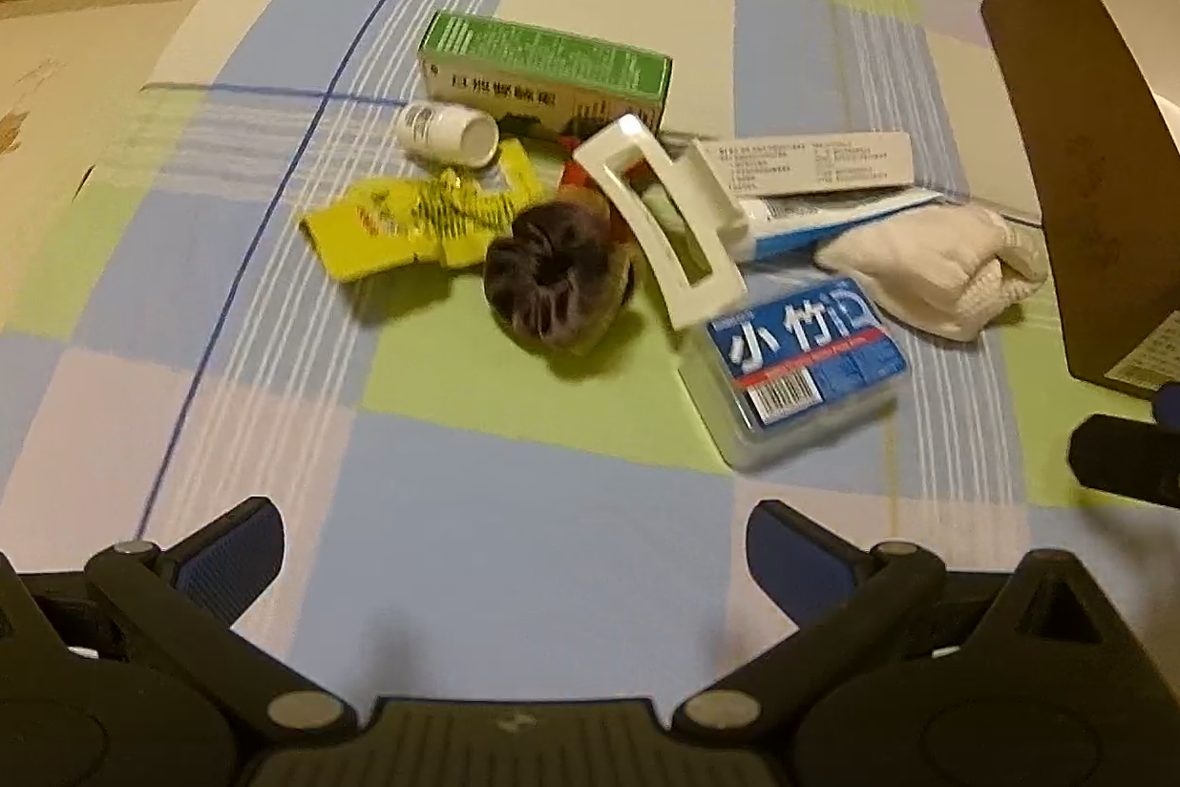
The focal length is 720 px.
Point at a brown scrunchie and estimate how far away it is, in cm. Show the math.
Pixel: (557, 281)
Edge pixels: (507, 328), (609, 225)
Size in pixels = √((609 - 507)² + (328 - 225)²) = 145 px
Actual size ≈ 5.7 cm
Depth = focal length · actual size / size in pixels = 720 · 5.7 / 145 = 28.3 cm
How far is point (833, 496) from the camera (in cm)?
25.9
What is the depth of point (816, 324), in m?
0.262
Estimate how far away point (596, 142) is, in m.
0.284
